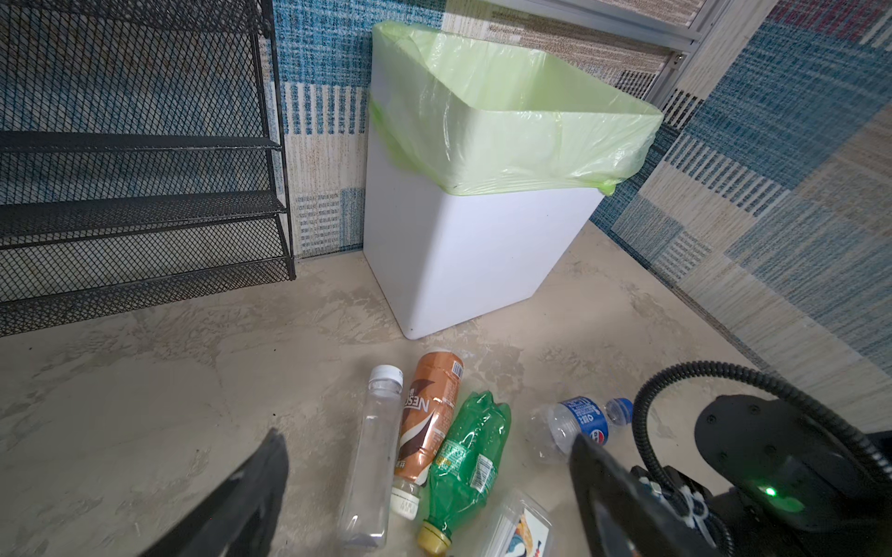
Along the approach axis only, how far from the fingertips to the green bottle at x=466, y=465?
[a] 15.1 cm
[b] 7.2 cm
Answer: [a]
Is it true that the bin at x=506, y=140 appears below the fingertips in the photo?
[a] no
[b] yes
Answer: [a]
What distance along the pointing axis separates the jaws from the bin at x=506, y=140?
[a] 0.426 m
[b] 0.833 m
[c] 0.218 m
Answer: [c]
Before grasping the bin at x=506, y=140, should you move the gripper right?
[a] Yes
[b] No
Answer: [a]
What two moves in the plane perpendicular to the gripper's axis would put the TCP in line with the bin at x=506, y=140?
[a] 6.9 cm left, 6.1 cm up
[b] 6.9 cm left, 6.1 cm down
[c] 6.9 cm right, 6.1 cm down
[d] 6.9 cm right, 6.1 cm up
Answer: [d]
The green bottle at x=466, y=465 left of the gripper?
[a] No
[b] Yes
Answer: [a]
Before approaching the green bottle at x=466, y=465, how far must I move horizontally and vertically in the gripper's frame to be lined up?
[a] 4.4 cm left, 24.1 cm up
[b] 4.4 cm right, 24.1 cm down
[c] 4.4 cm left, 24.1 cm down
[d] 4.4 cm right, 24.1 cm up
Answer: [b]
